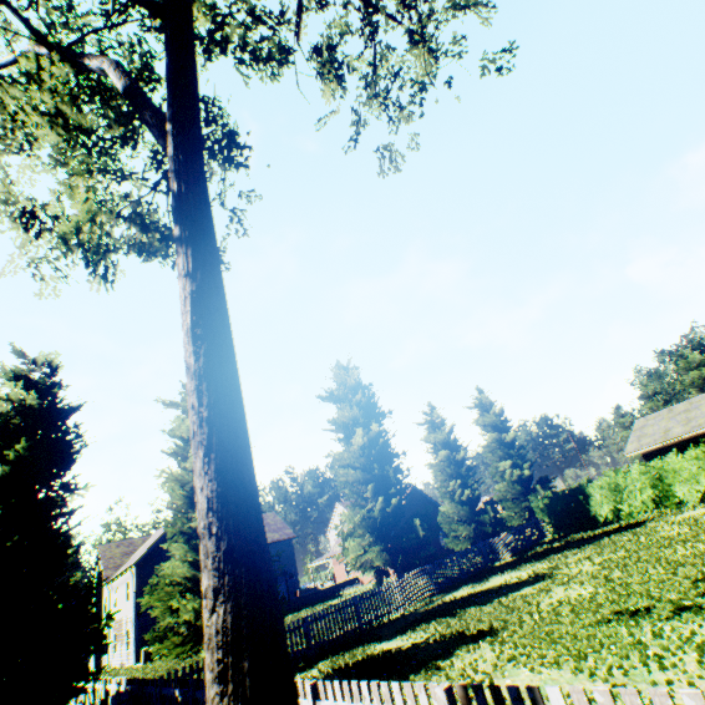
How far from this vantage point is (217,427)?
4.21 metres

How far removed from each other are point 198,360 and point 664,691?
4649 mm

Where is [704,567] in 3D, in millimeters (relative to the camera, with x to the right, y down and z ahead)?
(8895, 5412, 9906)

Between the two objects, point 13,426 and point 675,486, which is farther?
point 675,486

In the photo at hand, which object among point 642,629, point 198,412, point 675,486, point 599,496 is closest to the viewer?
point 198,412

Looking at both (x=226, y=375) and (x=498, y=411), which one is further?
(x=498, y=411)

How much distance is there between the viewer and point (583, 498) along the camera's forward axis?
2602cm

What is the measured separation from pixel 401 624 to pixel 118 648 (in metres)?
33.8

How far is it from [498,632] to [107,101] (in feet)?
48.2

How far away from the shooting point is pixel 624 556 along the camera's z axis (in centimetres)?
1409

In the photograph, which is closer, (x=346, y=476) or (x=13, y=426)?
(x=13, y=426)

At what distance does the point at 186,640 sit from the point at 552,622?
485 inches

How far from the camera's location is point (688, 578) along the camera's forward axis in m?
9.42

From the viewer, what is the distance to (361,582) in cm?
4197

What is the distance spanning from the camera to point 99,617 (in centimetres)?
1280

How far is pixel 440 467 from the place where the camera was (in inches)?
1099

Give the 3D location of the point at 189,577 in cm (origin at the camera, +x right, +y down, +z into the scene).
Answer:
(-609, 844, 1556)

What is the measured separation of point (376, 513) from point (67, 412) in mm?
14885

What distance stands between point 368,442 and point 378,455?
1.13 m

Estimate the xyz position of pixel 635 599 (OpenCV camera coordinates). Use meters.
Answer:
(6.60, 5.74, 9.22)

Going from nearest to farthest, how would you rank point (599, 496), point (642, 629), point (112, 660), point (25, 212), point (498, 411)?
point (642, 629)
point (25, 212)
point (599, 496)
point (498, 411)
point (112, 660)

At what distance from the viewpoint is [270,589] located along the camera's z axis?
3.80 m

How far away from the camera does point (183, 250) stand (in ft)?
16.6
